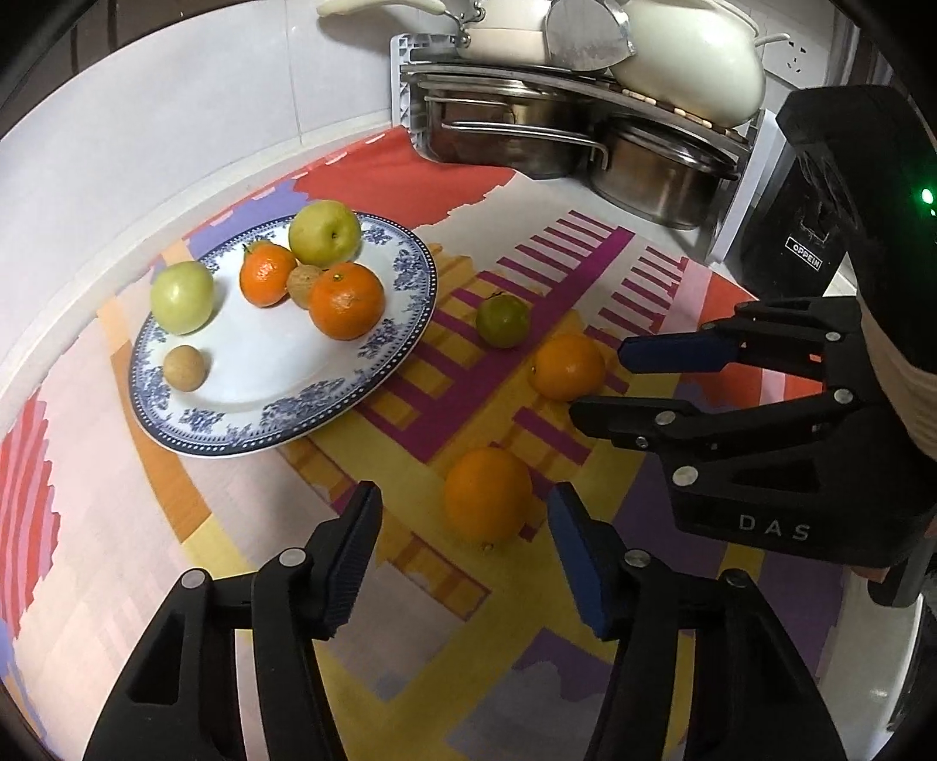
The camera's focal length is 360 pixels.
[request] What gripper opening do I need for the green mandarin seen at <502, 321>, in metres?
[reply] 0.029 metres
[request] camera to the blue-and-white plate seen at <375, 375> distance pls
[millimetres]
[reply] 164 millimetres
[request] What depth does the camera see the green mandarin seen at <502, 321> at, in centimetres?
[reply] 17.8 centimetres
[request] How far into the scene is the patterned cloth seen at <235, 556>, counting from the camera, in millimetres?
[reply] 123 millimetres
